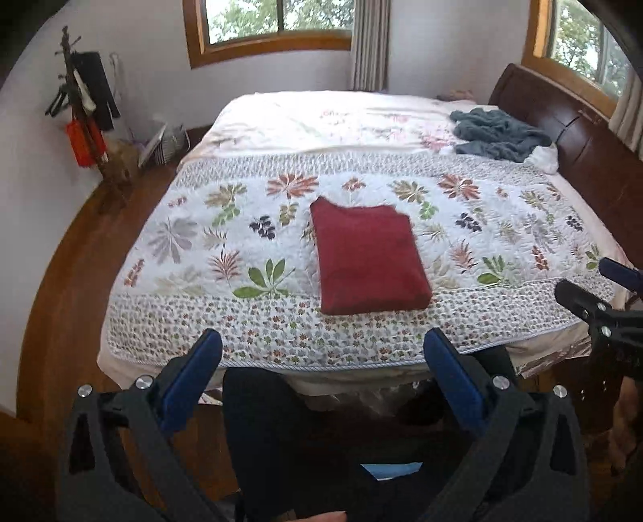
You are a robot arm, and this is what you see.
### What's farther from the viewpoint: the spot at (251, 288) or the spot at (449, 217)?
The spot at (449, 217)

### What's the distance to the spot at (289, 117) from the camera position?
115.0 centimetres

### Can you tell if the spot at (357, 226) is more than 40 centimetres away from the camera? True or false?
True

### Is it the spot at (378, 451) or the spot at (244, 265) that's closer to the camera?
The spot at (378, 451)

### Compute the depth of the spot at (420, 92) in camera coordinates.
175.7 centimetres

